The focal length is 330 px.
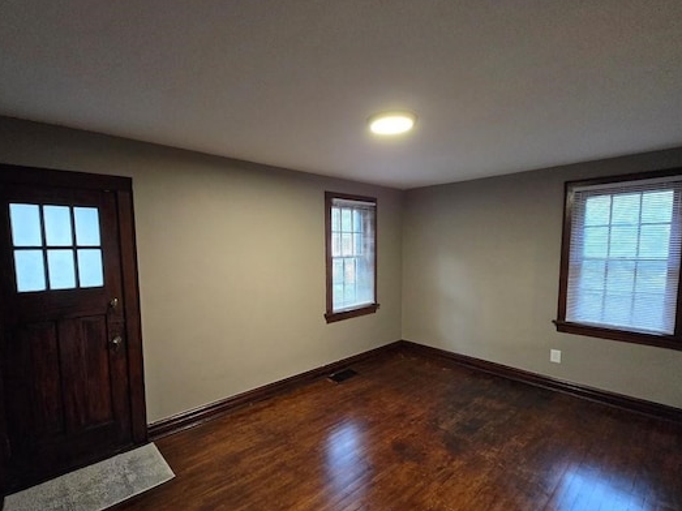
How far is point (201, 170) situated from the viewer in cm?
275

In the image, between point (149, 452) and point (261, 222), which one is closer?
point (149, 452)

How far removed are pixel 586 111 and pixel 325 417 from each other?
9.38 ft

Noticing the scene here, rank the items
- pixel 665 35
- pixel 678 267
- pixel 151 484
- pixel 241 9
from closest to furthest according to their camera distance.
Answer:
1. pixel 241 9
2. pixel 665 35
3. pixel 151 484
4. pixel 678 267

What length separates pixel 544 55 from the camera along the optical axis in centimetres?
151

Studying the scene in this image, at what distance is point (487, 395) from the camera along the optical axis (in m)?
3.36

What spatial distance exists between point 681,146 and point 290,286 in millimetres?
3525

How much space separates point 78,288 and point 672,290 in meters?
4.60

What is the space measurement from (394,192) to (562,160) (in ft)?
6.29

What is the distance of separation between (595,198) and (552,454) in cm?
234

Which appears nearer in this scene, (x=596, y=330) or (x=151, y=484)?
(x=151, y=484)

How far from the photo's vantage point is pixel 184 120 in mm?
2053

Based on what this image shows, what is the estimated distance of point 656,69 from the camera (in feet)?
5.47

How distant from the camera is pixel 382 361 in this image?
169 inches

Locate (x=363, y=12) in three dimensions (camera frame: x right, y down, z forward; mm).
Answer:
(66, -817, 1185)

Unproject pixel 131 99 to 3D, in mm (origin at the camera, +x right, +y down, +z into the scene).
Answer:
(-1137, -830, 1753)

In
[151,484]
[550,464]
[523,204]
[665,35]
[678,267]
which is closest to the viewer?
[665,35]

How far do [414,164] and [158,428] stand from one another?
3241 millimetres

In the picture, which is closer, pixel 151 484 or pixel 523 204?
pixel 151 484

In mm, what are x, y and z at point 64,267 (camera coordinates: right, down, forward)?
(-1838, 86, 2054)

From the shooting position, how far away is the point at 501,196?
394 cm

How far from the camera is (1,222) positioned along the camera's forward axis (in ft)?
6.07

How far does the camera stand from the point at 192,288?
2.70 metres
